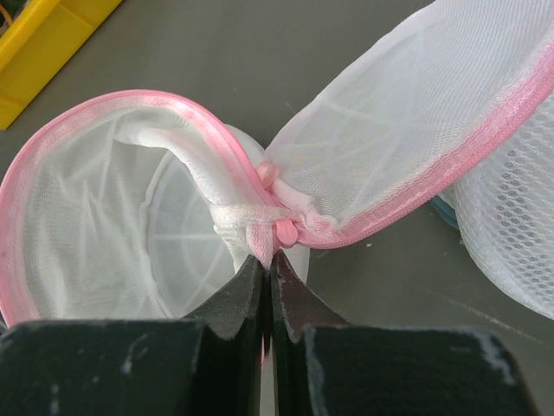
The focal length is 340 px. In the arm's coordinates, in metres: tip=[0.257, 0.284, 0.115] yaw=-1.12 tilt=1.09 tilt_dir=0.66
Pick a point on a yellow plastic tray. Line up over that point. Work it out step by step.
Yellow plastic tray: at (50, 29)
Spot straight below the gripper: (323, 262)
Offset right in the picture ~ -0.250 m
Offset up in the picture ~ 0.223 m
Picture right, in the arm's axes = (cos(yaw), sin(yaw)) = (cos(-1.12), sin(-1.12)) = (0.436, -0.900)
Picture up, in the arm's axes = (-sin(yaw), cos(yaw)) = (0.900, 0.436)
Move = offset right * picture right + offset up * picture up = -0.250 * (0.436, -0.900) + 0.223 * (0.900, 0.436) = (0.092, 0.322) m
Target = tip + move = (0.257, 0.284) + (0.092, 0.322) = (0.349, 0.606) m
Length of the move = sqrt(0.092**2 + 0.322**2) = 0.335 m
Already lined up (within 0.02 m)? 0.335 >= 0.02, so no
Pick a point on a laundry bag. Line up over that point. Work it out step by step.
Laundry bag: at (110, 192)
Spot straight below the gripper: (323, 262)
Offset right in the picture ~ -0.100 m
Offset up in the picture ~ 0.039 m
Picture right, in the arm's axes = (cos(yaw), sin(yaw)) = (cos(-1.12), sin(-1.12)) = (0.436, -0.900)
Picture up, in the arm's axes = (-sin(yaw), cos(yaw)) = (0.900, 0.436)
Move = offset right * picture right + offset up * picture up = -0.100 * (0.436, -0.900) + 0.039 * (0.900, 0.436) = (-0.009, 0.107) m
Target = tip + move = (0.257, 0.284) + (-0.009, 0.107) = (0.248, 0.391) m
Length of the move = sqrt((-0.009)**2 + 0.107**2) = 0.107 m
Already lined up (within 0.02 m)? 0.107 >= 0.02, so no
